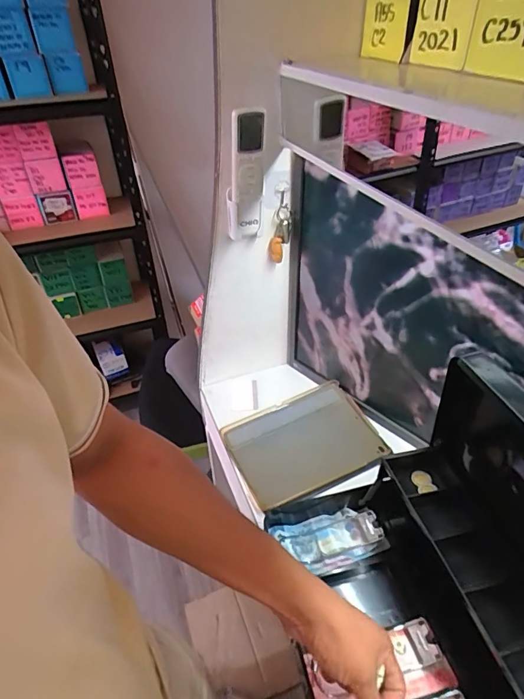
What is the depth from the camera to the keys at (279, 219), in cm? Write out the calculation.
Edges: (285, 184), (275, 264)
Real span parallel to the image plane ≈ 12.8 cm
Span in pixels = √((285 − 275)² + (264 − 184)²) = 81 px
Focal length ≈ 440 px
Depth = focal length × real span ÷ span in pixels = 440 × 12.8 ÷ 81 = 69.5 cm
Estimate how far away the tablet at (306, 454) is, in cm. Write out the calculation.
Edges: (239, 473), (366, 416)
Real span parallel to the image plane ≈ 23.8 cm
Span in pixels = √((366 − 239)² + (473 − 416)²) = 139 px
Depth = focal length × real span ÷ span in pixels = 440 × 23.8 ÷ 139 = 75.3 cm
